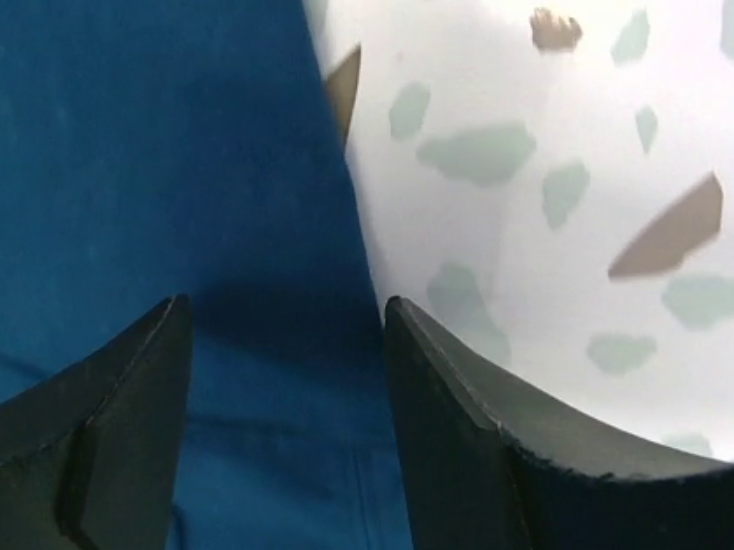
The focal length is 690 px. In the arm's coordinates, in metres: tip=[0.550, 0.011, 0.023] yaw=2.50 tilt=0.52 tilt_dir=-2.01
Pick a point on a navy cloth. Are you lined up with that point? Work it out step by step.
Navy cloth: pixel (23, 111)
Where the gripper would land: (290, 299)
Error right in the picture ≈ -0.056 m
Error up in the picture ≈ 0.043 m
Picture right, in the arm's axes = (cos(yaw), sin(yaw)) = (cos(2.50), sin(2.50)) = (-0.801, 0.598)
Picture up, in the arm's axes = (-sin(yaw), cos(yaw)) = (-0.598, -0.801)
Move = error right · picture right + error up · picture up = -0.056 · (-0.801, 0.598) + 0.043 · (-0.598, -0.801) = (0.019, -0.068) m
Goal = tip + move = (0.550, 0.011) + (0.019, -0.068) = (0.569, -0.057) m
Distance to move = √(0.019² + (-0.068)²) = 0.071 m
Lined up (within 0.02 m)? 0.071 ≥ 0.02, so no
